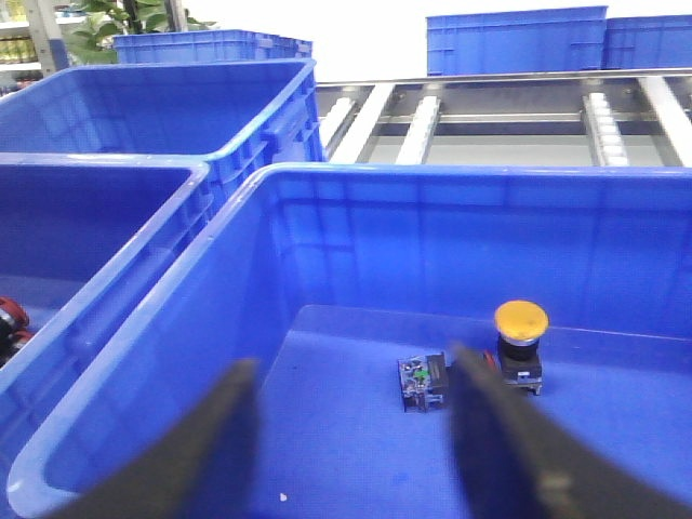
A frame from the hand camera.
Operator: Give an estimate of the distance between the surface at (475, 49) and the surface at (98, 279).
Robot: 114.7 centimeters
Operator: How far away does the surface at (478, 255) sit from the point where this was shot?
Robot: 45.7 centimeters
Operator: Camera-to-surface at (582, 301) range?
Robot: 45.6 centimeters
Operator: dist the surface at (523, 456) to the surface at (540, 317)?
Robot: 31.6 centimeters
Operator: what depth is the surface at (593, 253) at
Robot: 42.7 centimeters
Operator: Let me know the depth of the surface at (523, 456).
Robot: 9.7 centimeters
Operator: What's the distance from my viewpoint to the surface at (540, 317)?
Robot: 39.3 centimeters
